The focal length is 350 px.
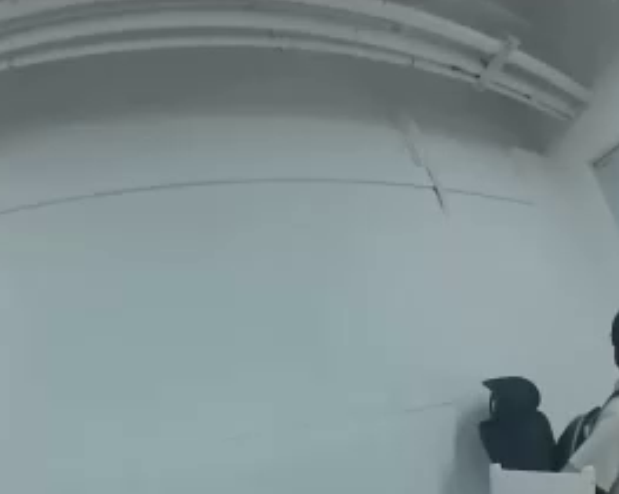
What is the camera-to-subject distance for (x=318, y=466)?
1.129 meters

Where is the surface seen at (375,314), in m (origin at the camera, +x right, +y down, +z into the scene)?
(0.278, 0.266, 1.520)

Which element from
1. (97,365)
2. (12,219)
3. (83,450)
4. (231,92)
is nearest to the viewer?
(83,450)

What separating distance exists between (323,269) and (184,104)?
1.084 meters

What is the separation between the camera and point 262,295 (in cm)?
138.3

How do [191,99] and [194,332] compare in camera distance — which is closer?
[194,332]

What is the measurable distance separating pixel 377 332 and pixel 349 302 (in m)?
0.170

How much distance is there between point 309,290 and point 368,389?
0.453m

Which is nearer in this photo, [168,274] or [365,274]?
[168,274]

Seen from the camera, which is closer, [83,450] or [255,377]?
[83,450]

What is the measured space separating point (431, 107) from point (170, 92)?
5.211ft

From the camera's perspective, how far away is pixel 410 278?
167.9 centimetres

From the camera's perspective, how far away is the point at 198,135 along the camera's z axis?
171.0 centimetres

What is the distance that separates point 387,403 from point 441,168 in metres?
1.382

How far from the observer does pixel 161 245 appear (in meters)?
1.349

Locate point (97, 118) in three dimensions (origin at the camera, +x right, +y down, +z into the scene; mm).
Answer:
(-961, -697, 1605)

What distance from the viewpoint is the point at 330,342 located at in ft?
4.544

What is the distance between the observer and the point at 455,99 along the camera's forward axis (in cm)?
263.7

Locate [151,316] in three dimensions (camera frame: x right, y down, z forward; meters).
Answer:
(-0.563, 0.228, 1.192)

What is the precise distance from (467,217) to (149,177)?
5.255ft

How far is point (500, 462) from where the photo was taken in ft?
3.700

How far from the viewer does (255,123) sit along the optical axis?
6.095 ft

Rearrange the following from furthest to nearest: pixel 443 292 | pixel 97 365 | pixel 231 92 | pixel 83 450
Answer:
pixel 231 92 > pixel 443 292 > pixel 97 365 > pixel 83 450
